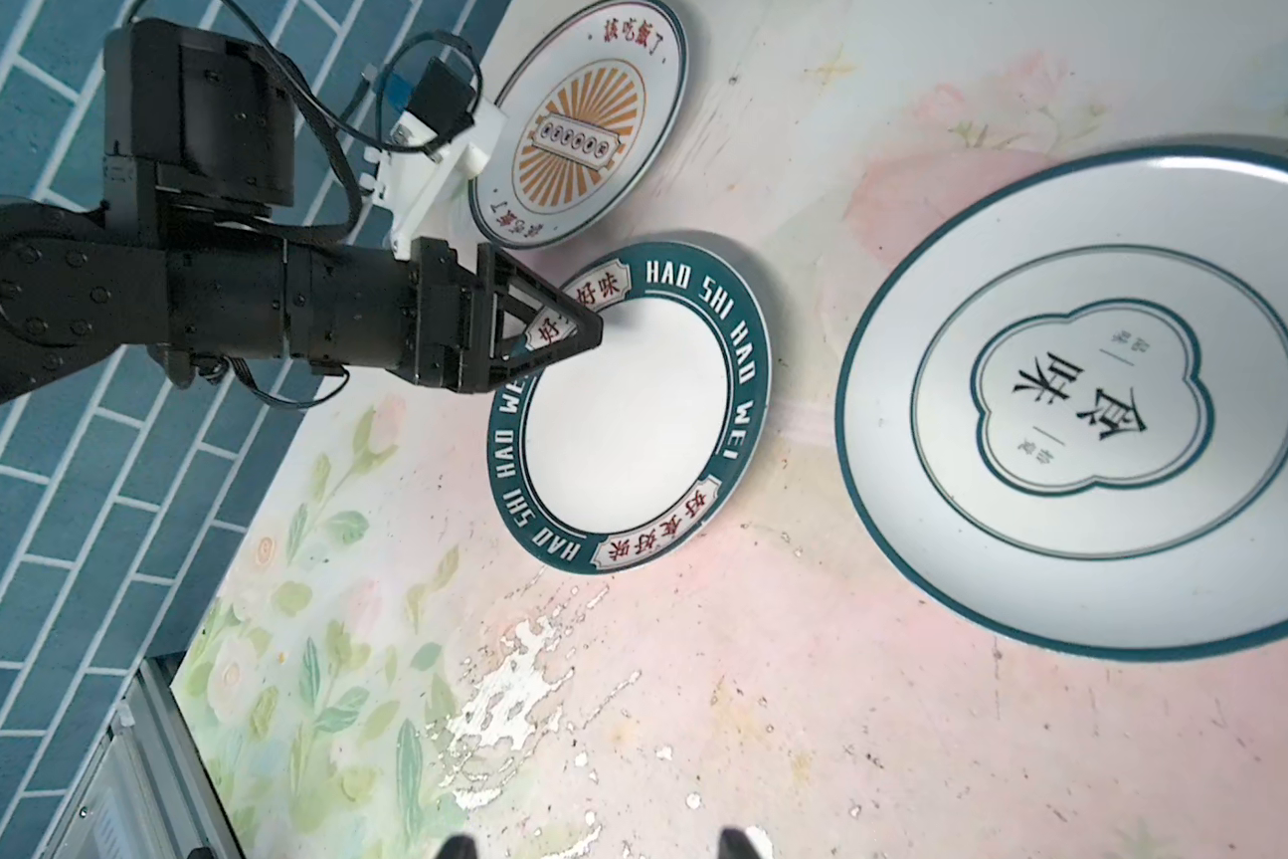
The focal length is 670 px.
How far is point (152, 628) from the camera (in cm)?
62.3
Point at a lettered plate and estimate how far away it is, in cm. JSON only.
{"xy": [623, 439], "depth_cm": 37.9}
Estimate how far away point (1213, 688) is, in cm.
21.9
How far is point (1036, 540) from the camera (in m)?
0.26
